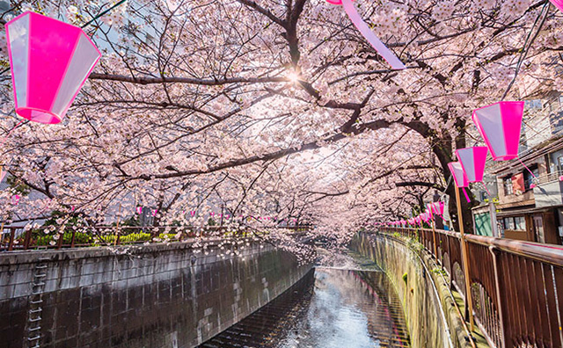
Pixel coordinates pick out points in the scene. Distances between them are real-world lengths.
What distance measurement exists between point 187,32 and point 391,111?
466 cm

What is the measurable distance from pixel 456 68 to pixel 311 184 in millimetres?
12806

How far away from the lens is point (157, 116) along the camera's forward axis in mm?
6328

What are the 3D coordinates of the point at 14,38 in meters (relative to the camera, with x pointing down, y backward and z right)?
(-0.87, -1.86, -1.72)

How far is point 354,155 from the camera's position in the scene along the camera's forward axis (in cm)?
1196

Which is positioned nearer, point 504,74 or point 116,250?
point 504,74

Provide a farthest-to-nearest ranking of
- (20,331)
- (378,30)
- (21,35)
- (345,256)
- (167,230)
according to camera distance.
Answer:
(345,256) → (167,230) → (20,331) → (378,30) → (21,35)

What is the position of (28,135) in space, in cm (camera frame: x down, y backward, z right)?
(-102, -773, -677)

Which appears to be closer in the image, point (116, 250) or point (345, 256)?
point (116, 250)

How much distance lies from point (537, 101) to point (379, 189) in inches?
545

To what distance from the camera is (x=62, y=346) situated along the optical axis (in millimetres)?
7871

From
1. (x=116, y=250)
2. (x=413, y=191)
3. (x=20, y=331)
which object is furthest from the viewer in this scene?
(x=413, y=191)

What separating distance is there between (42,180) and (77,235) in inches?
99.1

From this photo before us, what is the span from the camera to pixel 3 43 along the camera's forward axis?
2.80 m

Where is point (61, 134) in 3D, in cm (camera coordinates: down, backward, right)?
(-86, -622, -474)

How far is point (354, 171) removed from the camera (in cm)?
1127

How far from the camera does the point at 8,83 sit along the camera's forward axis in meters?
4.73

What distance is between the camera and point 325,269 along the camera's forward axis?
35.7 meters

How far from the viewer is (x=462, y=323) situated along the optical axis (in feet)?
13.3

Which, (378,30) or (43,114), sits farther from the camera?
(378,30)

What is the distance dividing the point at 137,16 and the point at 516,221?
26.6 meters

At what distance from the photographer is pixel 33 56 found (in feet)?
6.11

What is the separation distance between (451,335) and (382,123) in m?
4.13
